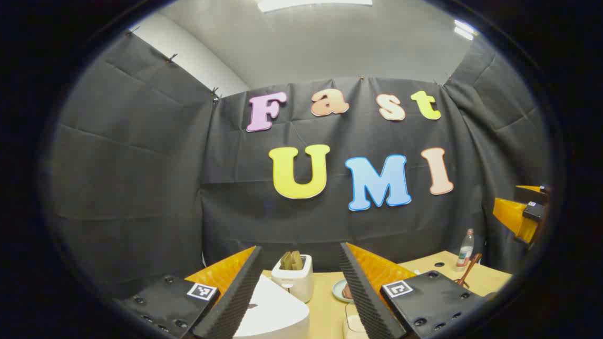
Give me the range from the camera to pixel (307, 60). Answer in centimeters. 209.8
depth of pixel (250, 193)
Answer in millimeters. 966
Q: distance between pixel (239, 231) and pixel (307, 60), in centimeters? 267.2
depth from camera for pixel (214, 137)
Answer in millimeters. 1163
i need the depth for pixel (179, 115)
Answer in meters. 0.899
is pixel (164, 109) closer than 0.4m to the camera no
